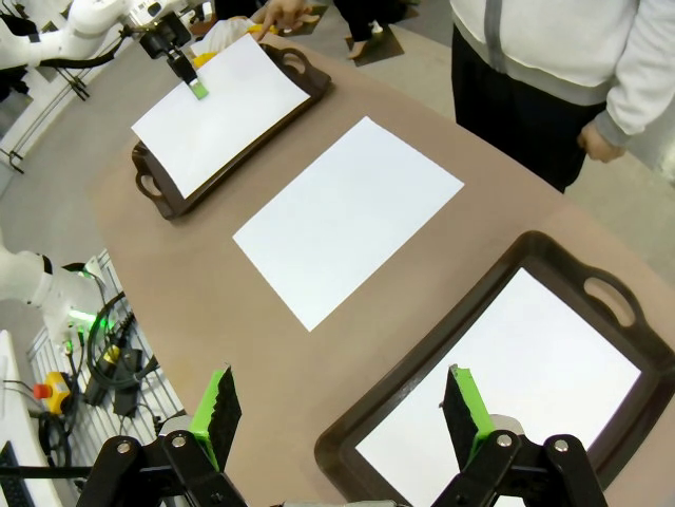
Looking through the camera, the point at 553,286 is about 420 millimeters away.
The point at 441,79 is at a depth of 1748 millimeters.
Between the point at 253,365 and the point at 233,71, the nearer to the camera turns out to be the point at 253,365.
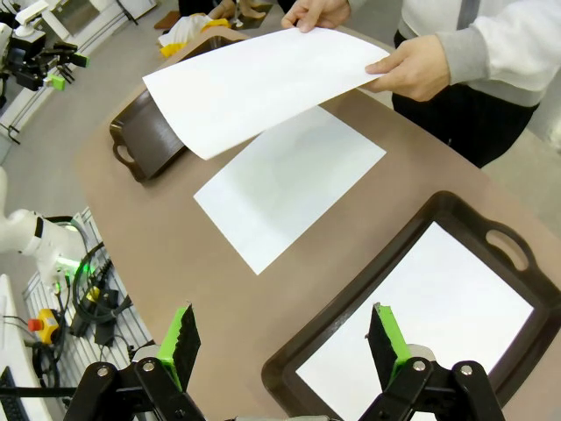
Looking through the camera, the point at 415,287 is about 414 millimeters away.
The point at 300,182 is at a depth of 531 millimeters.
Between the point at 273,92 and the point at 178,405, the nearer to the camera turns out to be the point at 178,405.
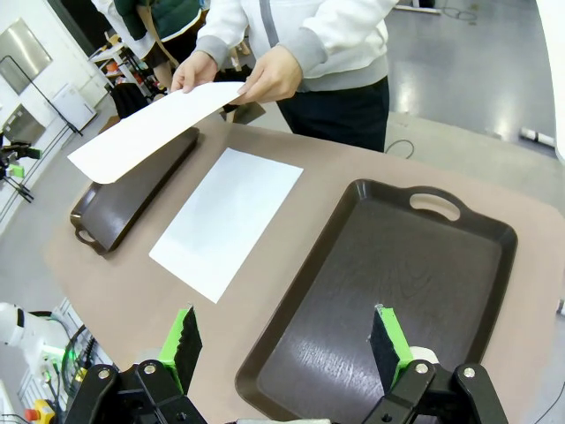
Looking through the camera, the point at 395,33 is about 2301 millimeters away.
The point at 106,287 is at a depth of 619 millimeters.
Between the point at 248,15 and the point at 305,359, the nearer to the camera turns out to be the point at 305,359.
